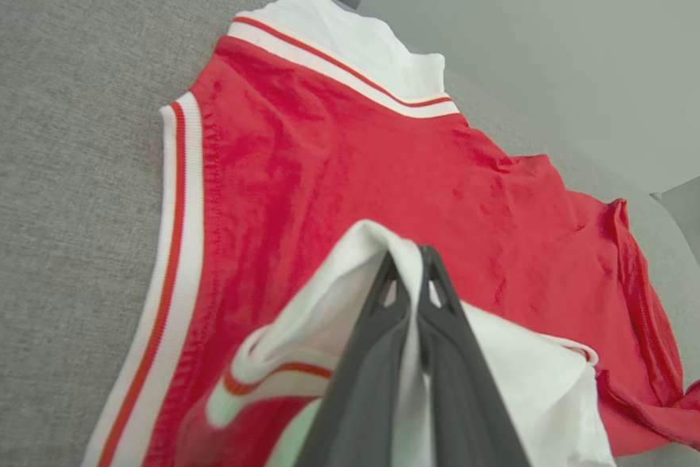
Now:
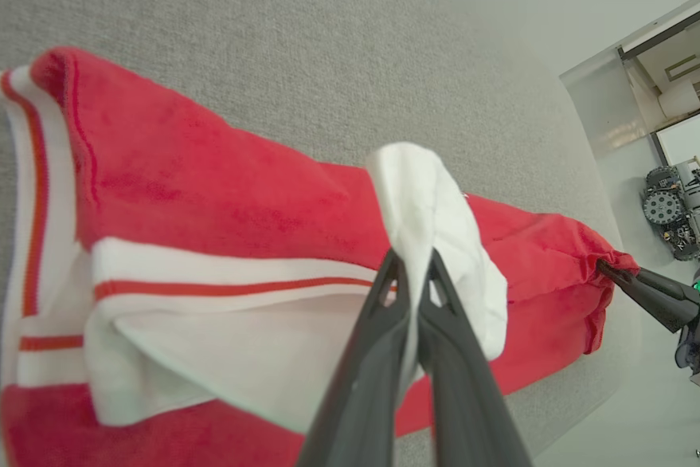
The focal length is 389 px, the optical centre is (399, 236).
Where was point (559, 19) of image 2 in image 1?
[660, 144]
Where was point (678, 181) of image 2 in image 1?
out of view
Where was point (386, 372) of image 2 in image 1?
on the gripper
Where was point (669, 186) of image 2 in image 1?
out of view
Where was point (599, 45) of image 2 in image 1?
out of view
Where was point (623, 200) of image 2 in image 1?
out of view
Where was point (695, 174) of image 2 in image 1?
out of view
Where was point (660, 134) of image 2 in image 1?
out of view
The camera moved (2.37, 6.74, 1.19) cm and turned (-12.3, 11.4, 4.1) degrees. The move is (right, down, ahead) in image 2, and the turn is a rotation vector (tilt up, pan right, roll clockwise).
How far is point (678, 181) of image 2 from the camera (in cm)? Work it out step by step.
Match in image 1: out of view, so can't triangulate
Depth by eye ≈ 251.8 cm
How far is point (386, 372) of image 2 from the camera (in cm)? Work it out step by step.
Match in image 1: it moves with the camera, so can't triangulate
Depth by eye ≈ 6.8 cm
